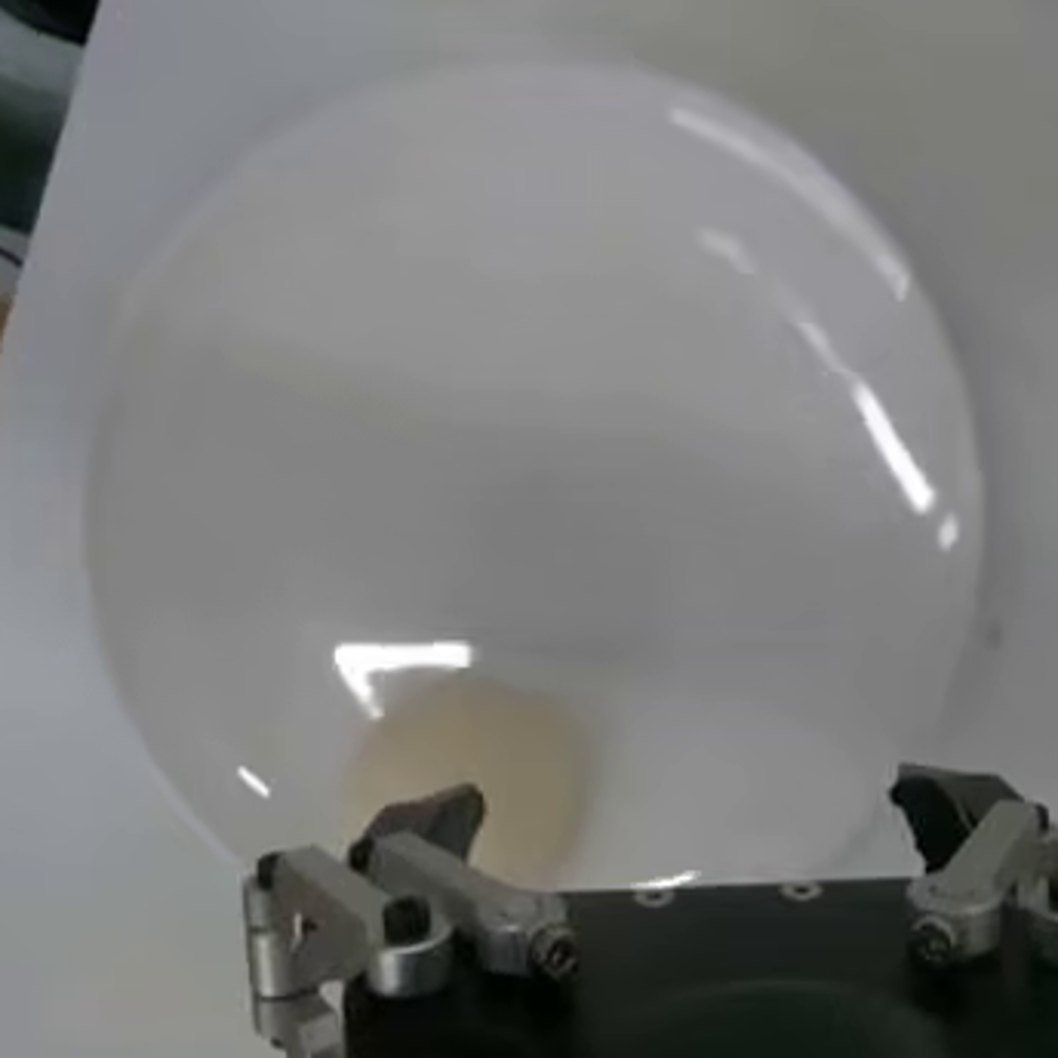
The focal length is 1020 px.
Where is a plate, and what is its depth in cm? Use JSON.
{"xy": [539, 419], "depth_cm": 37.0}
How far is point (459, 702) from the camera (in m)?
0.369
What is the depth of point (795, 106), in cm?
38.0
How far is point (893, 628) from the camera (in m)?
0.378
